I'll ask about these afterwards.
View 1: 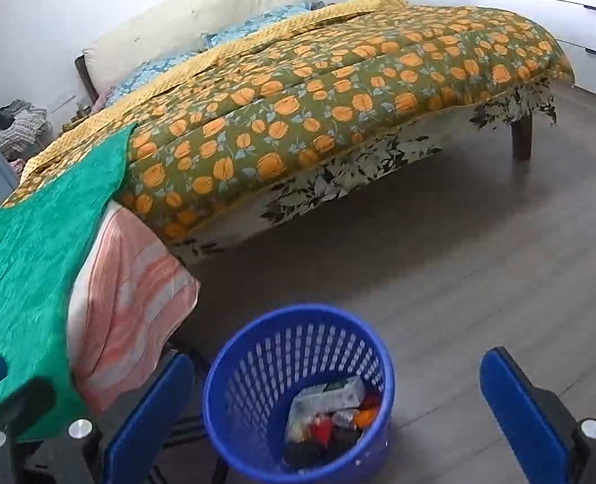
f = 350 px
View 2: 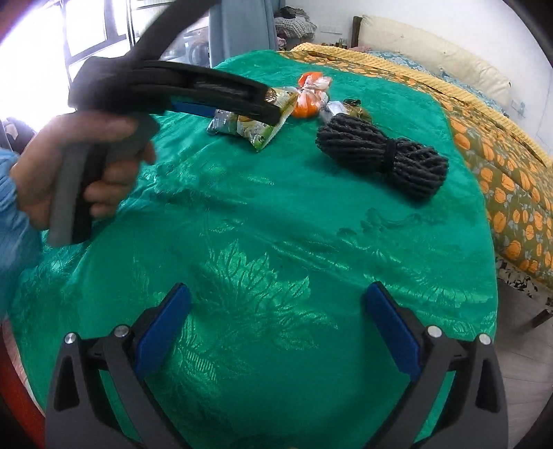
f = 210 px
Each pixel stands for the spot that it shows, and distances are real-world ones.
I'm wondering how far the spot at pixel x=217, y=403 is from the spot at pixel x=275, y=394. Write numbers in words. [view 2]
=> one inch
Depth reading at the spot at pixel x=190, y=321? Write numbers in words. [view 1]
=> thirty-five inches
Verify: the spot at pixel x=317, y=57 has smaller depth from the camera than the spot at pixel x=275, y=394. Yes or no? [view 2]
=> no
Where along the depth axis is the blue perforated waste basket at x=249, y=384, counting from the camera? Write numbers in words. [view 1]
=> twenty inches
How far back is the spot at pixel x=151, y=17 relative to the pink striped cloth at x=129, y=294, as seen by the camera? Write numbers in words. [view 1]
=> fifty-six inches
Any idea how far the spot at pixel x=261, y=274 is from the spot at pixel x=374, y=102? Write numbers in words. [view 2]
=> fifteen inches
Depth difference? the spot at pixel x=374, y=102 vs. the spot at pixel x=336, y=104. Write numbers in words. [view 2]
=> four inches
